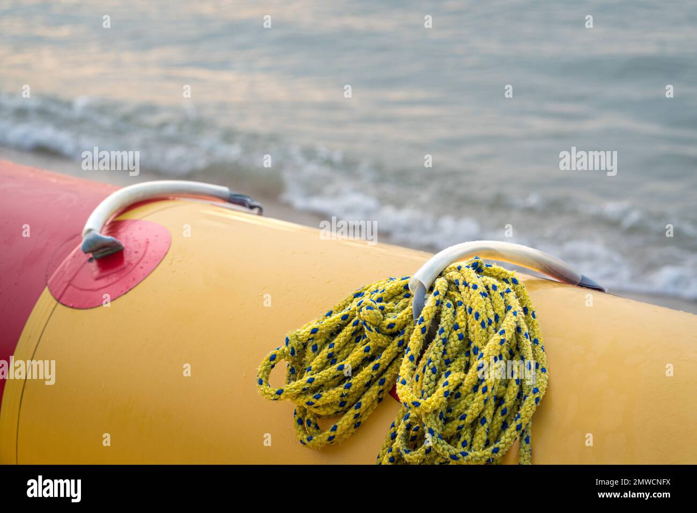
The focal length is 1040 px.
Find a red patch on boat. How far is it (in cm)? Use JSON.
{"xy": [109, 268], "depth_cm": 143.6}
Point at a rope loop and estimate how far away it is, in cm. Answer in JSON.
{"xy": [427, 366], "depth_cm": 116.6}
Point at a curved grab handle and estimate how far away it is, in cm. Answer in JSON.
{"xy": [494, 254], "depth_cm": 132.2}
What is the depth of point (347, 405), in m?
1.21
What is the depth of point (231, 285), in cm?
136.1
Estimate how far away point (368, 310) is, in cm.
120.6
